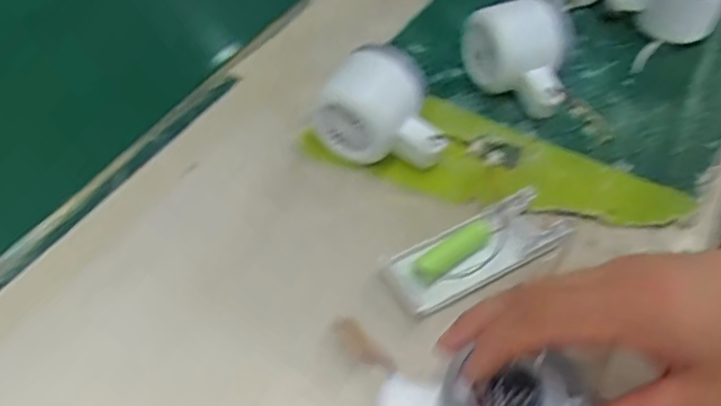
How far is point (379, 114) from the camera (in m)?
0.365
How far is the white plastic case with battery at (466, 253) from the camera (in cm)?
35.1
